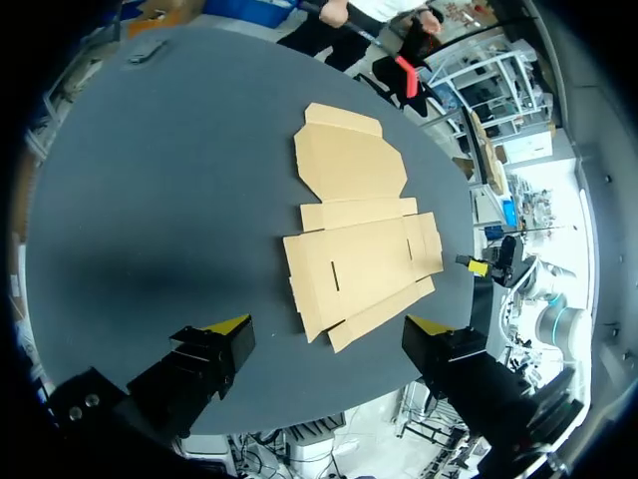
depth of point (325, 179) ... 31 cm
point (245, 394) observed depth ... 22 cm
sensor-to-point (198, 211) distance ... 21 cm
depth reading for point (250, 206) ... 25 cm
